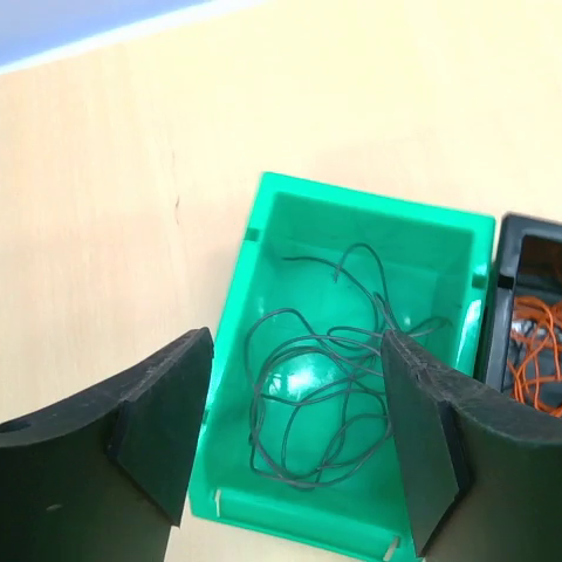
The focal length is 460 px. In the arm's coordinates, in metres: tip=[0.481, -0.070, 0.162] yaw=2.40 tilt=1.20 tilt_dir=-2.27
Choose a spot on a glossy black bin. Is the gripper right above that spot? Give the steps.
Glossy black bin: pixel (553, 262)
Going straight down, the gripper lands at: (328, 382)
Offset right in the image ≈ 0.123 m
Offset up in the image ≈ 0.055 m
Image right, in the arm's axes = (cos(yaw), sin(yaw)) = (cos(2.40), sin(2.40)) = (-0.737, 0.675)
Image up, in the arm's axes = (-sin(yaw), cos(yaw)) = (-0.675, -0.737)
Move = offset right * image right + offset up * image up = 0.123 * (-0.737, 0.675) + 0.055 * (-0.675, -0.737) = (-0.128, 0.042) m
New position = tip + move = (0.481, -0.070) + (-0.128, 0.042) = (0.353, -0.028) m
Length of the move = sqrt((-0.128)^2 + 0.042^2) = 0.135 m
Lined up (within 0.02 m)? 0.135 >= 0.02, so no
